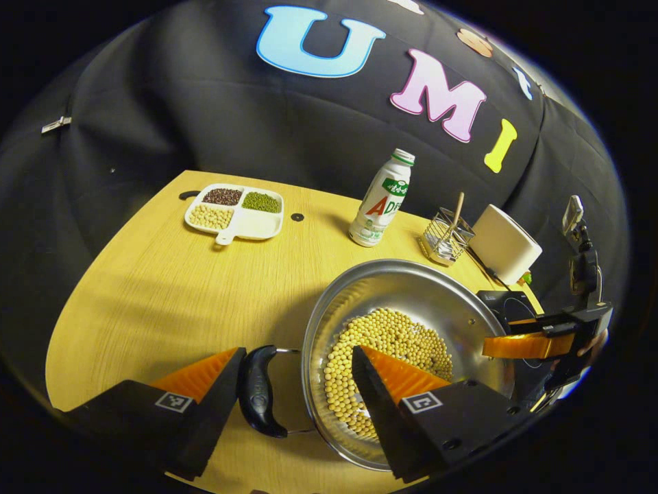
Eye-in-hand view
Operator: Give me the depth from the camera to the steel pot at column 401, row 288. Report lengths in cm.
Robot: Roughly 27.3 cm.
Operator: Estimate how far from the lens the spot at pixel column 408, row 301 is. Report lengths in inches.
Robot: Maybe 11.1 in.
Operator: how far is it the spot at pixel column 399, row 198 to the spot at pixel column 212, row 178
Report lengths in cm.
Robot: Roughly 41.6 cm.
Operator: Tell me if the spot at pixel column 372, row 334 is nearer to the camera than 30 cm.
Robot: Yes
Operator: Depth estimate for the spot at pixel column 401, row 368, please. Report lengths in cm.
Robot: Roughly 11.0 cm.
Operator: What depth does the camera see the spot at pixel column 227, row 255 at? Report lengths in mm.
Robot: About 274 mm.
